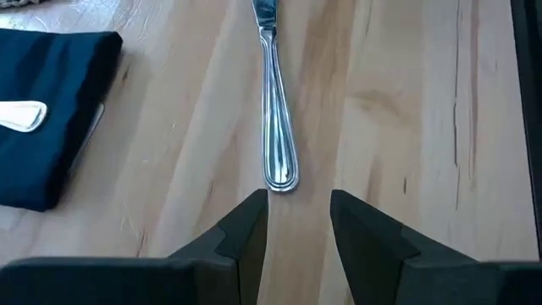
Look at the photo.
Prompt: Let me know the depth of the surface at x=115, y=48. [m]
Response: 0.189 meters

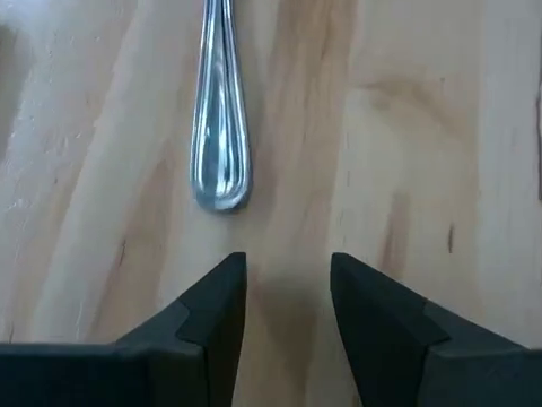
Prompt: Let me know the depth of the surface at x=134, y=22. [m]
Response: 0.150 meters

